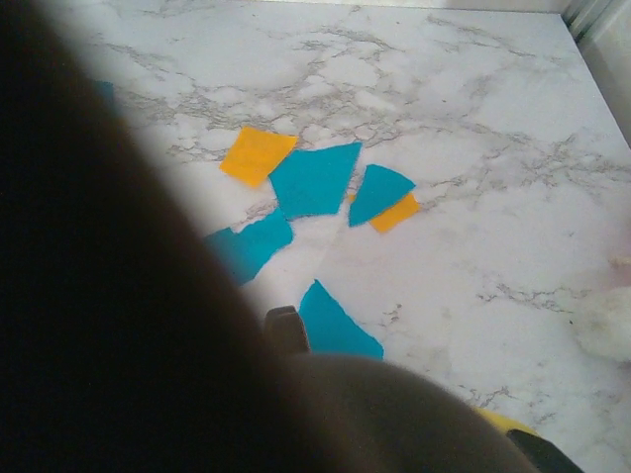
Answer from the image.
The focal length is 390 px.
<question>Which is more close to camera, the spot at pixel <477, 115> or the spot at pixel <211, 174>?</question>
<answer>That's the spot at pixel <211, 174>.</answer>
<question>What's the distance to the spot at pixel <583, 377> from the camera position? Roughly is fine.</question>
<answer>Close to 282 millimetres.</answer>
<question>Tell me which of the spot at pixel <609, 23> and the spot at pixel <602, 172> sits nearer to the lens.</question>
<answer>The spot at pixel <602, 172> is in front.</answer>
